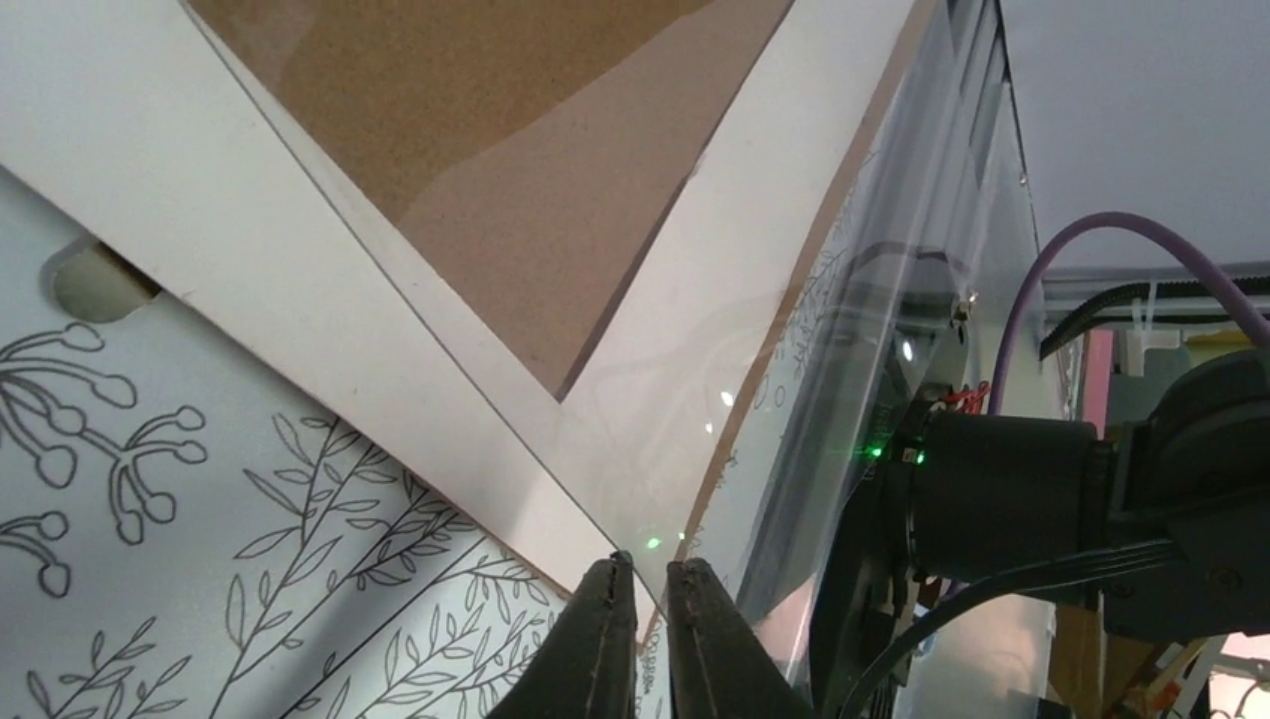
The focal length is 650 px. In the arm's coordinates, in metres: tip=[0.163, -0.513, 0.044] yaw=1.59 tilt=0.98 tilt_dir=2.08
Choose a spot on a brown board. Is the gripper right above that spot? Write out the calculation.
Brown board: pixel (514, 119)
Going straight down, the gripper lands at: (528, 556)
Offset right in the image ≈ -0.002 m
Offset up in the image ≈ 0.073 m
Image right, in the arm's axes = (cos(yaw), sin(yaw)) = (cos(1.59), sin(1.59)) = (-0.019, 1.000)
Image up, in the arm's axes = (-sin(yaw), cos(yaw)) = (-1.000, -0.019)
Move = offset right × image right + offset up × image up = -0.002 × (-0.019, 1.000) + 0.073 × (-1.000, -0.019) = (-0.073, -0.003) m
Goal = tip + move = (0.163, -0.513) + (-0.073, -0.003) = (0.090, -0.516) m
Distance to move = √((-0.073)² + (-0.003)²) = 0.073 m
Lined up (within 0.02 m)? 0.073 ≥ 0.02, so no
